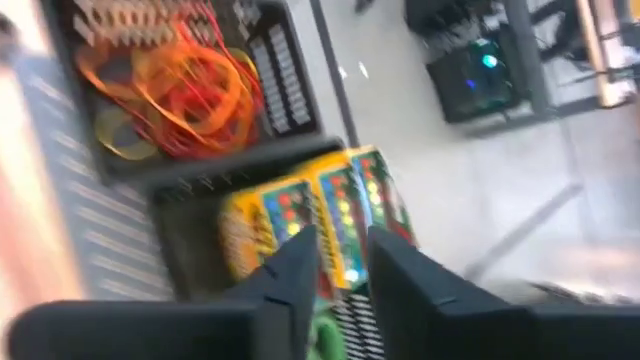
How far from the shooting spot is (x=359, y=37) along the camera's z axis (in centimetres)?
186.1

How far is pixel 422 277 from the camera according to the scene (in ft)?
0.227

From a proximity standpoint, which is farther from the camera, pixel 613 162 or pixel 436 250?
pixel 613 162

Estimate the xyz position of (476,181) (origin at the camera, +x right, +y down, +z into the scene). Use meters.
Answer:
(1.189, -0.005, 2.402)

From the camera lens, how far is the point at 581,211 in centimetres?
359.5

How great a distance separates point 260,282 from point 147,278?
0.182 m

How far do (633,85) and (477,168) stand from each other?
3.323 ft

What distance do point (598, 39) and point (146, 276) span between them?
8.594ft

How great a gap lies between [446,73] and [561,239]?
89.42 inches

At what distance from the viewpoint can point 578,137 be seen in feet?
11.840

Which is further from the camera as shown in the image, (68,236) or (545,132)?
(545,132)

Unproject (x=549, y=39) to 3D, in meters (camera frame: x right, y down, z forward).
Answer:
(1.536, -0.944, 2.112)

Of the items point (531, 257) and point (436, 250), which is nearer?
point (436, 250)

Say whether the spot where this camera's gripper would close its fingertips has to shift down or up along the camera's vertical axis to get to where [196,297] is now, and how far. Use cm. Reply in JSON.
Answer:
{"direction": "down", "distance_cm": 6.4}

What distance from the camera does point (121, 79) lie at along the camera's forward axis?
8.26 inches

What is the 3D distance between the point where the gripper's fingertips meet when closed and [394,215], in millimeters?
114

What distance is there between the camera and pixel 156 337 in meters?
0.035

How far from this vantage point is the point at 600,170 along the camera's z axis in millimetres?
3642

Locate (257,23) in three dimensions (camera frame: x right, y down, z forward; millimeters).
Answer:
(-47, -125, 253)

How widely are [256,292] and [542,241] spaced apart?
3579 mm

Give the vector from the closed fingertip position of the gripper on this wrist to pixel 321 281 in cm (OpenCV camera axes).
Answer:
(-0.8, 4.0, 7.9)

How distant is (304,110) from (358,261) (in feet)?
0.411

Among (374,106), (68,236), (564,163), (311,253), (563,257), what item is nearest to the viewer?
(311,253)

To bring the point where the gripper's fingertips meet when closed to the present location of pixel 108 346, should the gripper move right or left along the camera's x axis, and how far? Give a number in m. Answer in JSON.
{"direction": "left", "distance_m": 0.034}

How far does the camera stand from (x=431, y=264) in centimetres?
7.6

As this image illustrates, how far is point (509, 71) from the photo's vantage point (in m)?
1.948

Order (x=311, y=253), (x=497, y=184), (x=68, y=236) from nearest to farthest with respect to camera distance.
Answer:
(x=311, y=253)
(x=68, y=236)
(x=497, y=184)
